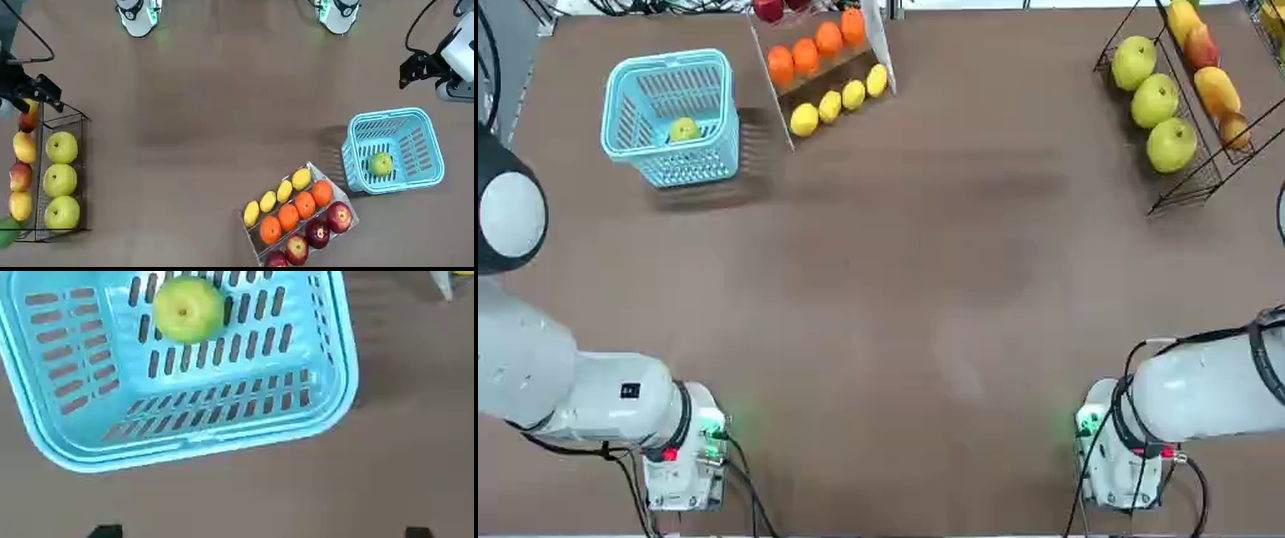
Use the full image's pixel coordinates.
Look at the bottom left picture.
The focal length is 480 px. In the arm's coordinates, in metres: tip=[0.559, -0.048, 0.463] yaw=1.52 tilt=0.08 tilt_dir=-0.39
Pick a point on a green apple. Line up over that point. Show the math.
Green apple: at (189, 309)
Spot straight below the gripper: (301, 344)
Offset right in the image ≈ -0.126 m
Offset up in the image ≈ 0.049 m
Image right, in the arm's axes = (cos(yaw), sin(yaw)) = (cos(1.52), sin(1.52)) = (0.051, 0.999)
Image up, in the arm's axes = (-sin(yaw), cos(yaw)) = (-0.999, 0.051)
Move = offset right × image right + offset up × image up = -0.126 × (0.051, 0.999) + 0.049 × (-0.999, 0.051) = (-0.055, -0.123) m
Goal = tip + move = (0.559, -0.048) + (-0.055, -0.123) = (0.504, -0.171) m
Length of the move = √((-0.055)² + (-0.123)²) = 0.135 m
Lined up to begin with (within 0.02 m)? 0.135 ≥ 0.02, so no
